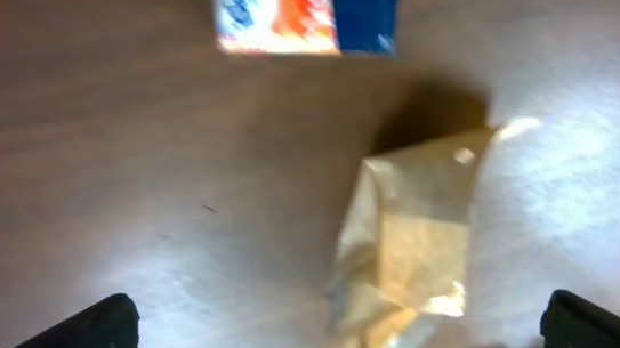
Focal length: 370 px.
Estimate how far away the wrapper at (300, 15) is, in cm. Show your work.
Actual size: about 7.1 cm
Endpoints: (215, 15), (393, 15)
Size in the image = 393 - 215 = 178 px
Distance from the camera = focal length * actual size / size in the image = 370 * 7.1 / 178 = 14.8 cm
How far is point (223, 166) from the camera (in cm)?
22.9
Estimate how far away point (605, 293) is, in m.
0.33
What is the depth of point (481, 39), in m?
0.22
